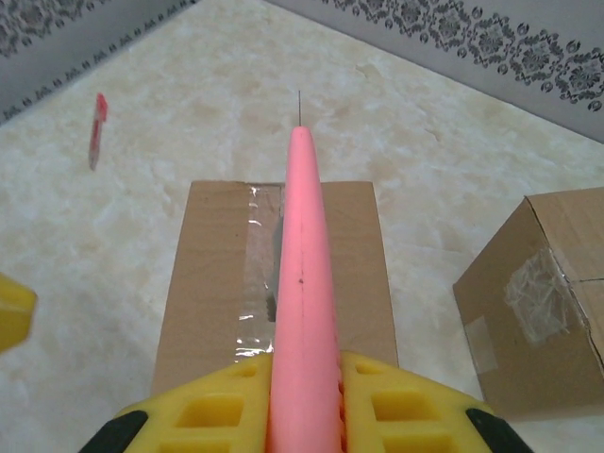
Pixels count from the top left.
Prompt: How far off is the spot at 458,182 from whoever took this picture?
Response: 46.2 cm or so.

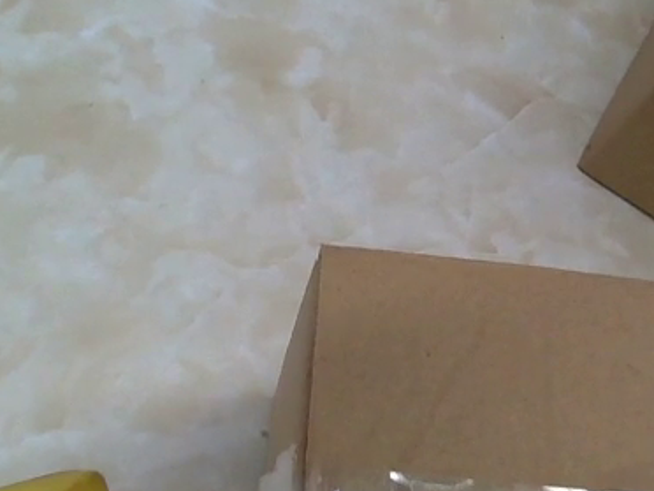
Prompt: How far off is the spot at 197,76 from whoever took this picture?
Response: 33.3 cm or so.

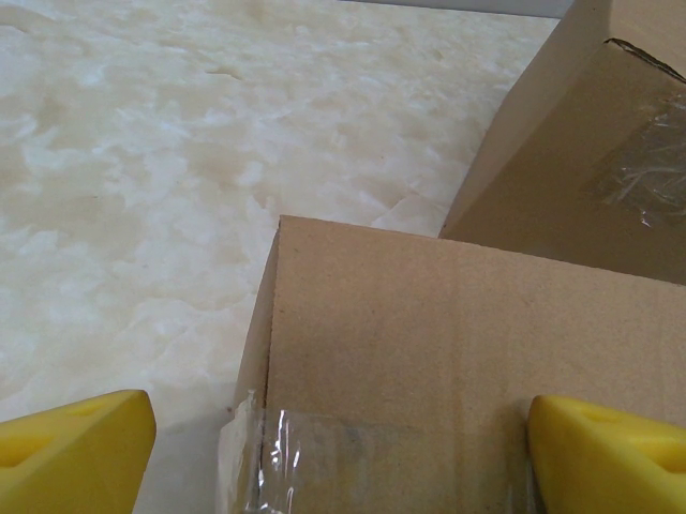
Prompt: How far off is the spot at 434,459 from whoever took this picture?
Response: 8.9 cm or so.

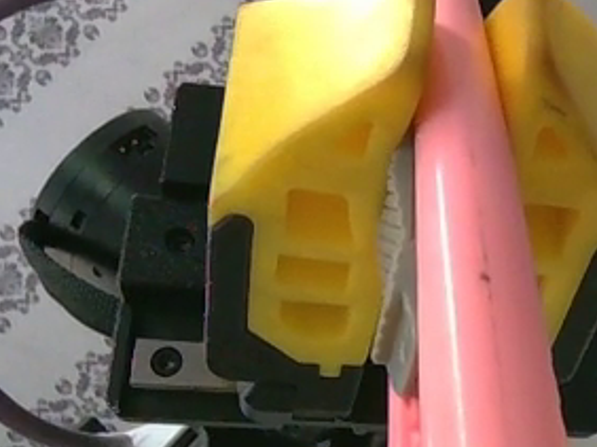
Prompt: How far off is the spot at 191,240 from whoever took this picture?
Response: 17.8 cm or so.

